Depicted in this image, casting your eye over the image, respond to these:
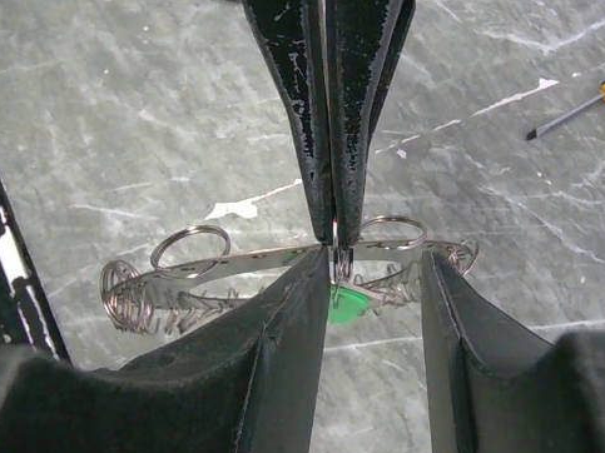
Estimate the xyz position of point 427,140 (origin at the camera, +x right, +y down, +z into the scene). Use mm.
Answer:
(100, -68, 422)

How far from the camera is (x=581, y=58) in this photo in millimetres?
472

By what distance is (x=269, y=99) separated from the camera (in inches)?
16.17

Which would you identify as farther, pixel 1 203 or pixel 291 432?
pixel 1 203

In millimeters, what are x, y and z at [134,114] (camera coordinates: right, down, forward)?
(-113, -77, 393)

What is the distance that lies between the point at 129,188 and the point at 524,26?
0.366 metres

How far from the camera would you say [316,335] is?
0.127 meters

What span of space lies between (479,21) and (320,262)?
410 mm

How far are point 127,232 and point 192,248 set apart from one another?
4.1 cm

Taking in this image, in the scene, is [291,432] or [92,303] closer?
[291,432]

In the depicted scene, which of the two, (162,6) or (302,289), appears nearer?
(302,289)

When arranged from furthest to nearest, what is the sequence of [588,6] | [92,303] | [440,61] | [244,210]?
[588,6]
[440,61]
[244,210]
[92,303]

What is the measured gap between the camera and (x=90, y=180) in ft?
1.240

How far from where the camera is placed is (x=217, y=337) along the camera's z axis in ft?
0.300

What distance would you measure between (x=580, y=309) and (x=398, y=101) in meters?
0.220

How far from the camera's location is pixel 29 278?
1.172 ft

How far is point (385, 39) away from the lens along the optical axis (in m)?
0.112

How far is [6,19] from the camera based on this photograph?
1.308 ft

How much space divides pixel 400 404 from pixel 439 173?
0.571ft

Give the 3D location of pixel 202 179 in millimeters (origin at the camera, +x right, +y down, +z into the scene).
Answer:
(-67, -33, 388)

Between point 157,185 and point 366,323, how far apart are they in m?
0.168

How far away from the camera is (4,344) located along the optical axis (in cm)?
34.5

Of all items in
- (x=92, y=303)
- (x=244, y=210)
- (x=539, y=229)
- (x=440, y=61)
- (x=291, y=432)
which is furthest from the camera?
(x=440, y=61)
